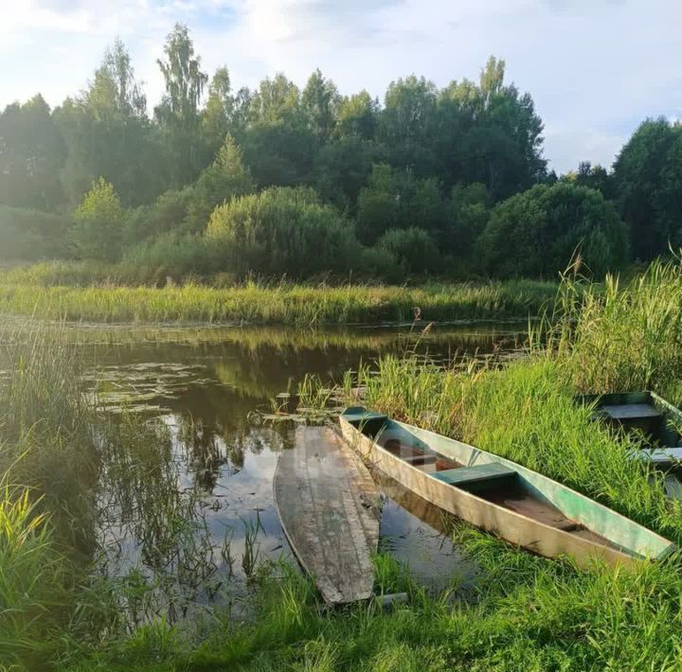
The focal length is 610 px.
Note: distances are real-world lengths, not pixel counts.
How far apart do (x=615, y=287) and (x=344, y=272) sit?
17.3 metres

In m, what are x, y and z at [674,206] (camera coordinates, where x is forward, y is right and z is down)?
(41.00, 22.48, -8.70)

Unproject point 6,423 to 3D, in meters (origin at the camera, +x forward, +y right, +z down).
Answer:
(4.91, -2.70, 0.71)

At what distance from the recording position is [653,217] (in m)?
42.5

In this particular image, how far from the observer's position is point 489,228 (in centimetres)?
3064

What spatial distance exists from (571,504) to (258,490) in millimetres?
2656

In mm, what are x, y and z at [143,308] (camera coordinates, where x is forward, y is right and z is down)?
(15391, -4991, -706)

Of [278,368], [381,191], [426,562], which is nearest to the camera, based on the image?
[426,562]

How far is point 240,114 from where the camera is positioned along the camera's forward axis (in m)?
48.2

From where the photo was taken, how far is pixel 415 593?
370 cm

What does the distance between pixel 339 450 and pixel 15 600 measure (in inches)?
138

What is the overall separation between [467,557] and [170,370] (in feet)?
23.3

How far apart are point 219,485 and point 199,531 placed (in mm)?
939

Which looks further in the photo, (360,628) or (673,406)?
(673,406)

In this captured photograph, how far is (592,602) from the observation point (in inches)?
123

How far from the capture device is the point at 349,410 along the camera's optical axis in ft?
22.1

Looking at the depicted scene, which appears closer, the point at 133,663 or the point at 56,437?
the point at 133,663

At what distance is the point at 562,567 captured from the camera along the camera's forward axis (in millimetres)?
3789

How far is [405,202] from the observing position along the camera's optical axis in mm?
36094

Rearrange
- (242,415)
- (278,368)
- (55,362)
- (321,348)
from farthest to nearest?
(321,348) → (278,368) → (242,415) → (55,362)

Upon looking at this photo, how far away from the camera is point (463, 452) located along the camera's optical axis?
5.49 m

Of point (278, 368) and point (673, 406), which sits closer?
point (673, 406)

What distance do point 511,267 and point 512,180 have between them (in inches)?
938
